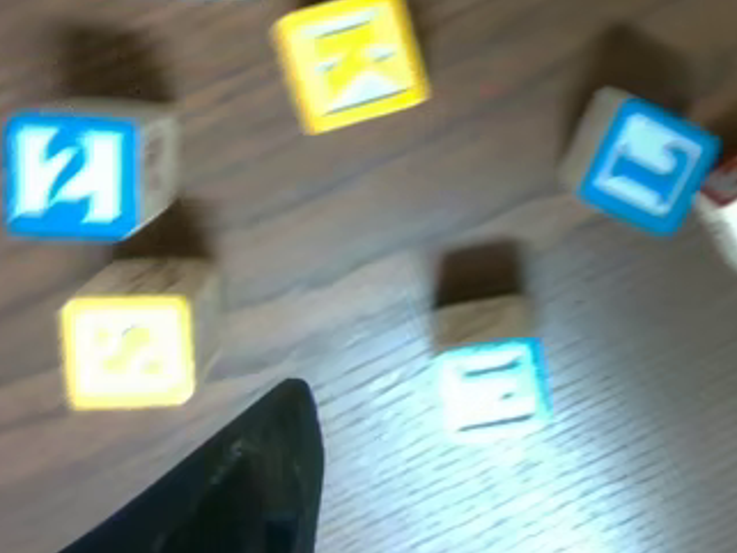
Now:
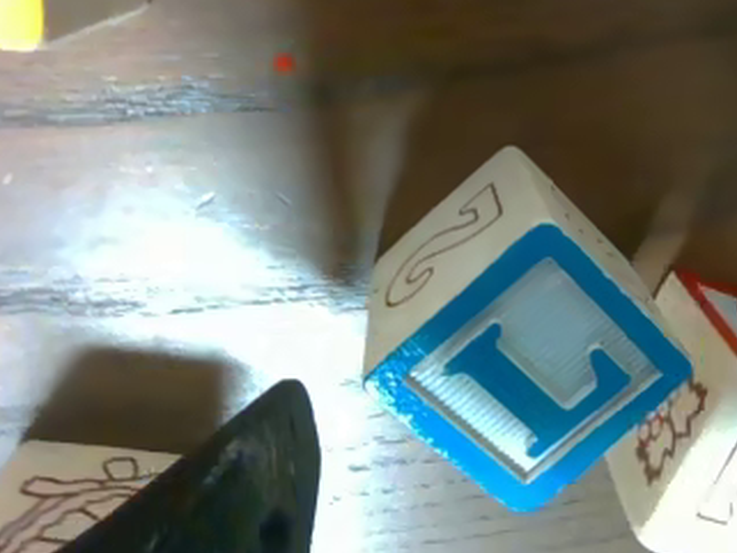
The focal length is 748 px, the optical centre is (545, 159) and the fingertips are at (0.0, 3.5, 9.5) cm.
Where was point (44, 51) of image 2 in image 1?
[424, 102]
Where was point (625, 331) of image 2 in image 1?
[680, 133]
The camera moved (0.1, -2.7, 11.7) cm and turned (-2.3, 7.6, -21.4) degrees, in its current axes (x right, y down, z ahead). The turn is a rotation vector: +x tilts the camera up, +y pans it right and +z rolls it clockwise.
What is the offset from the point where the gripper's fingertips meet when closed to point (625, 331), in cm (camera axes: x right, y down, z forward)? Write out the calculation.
Match in image 1: (680, 133)
Lens distortion: small
With the camera's turn undone = (680, 133) rotated by (2.3, -7.6, 21.4) degrees = (587, 136)
Parallax in y = 136 - 331 = -195 px
Pixels from centre = 136 - 159 = -23 px
Depth = (focal length × move down - pixels from centre × move ahead) / parallax = (748 × (-2.7) - (-23) × 11.7) / (-195) = (-2019.6 - (-269.1)) / (-195) = -1750.5 / (-195) = 9.0 cm
Right of the camera = (x - centre x) × depth / focal length = (625 - 545) × 9.0 / 748 = 1.0 cm
Down from the camera = (y - centre y) × depth / focal length = (331 - 159) × 9.0 / 748 = 2.1 cm
Offset = (right, down, depth) - fingertips = (1.0, 2.1, 9.0) - (0.0, 3.5, 9.5) = (1.0, -1.4, -0.5) cm
Between the fingers? maybe
